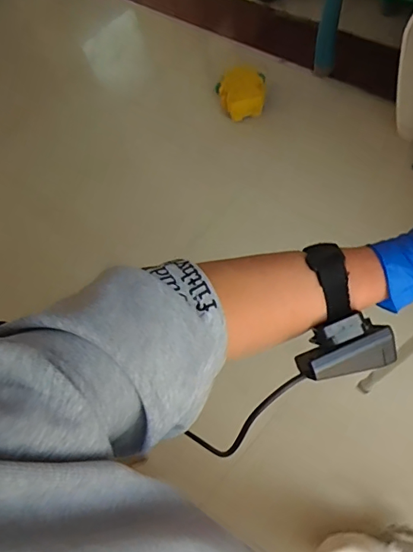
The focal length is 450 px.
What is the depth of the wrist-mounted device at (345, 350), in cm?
33.0
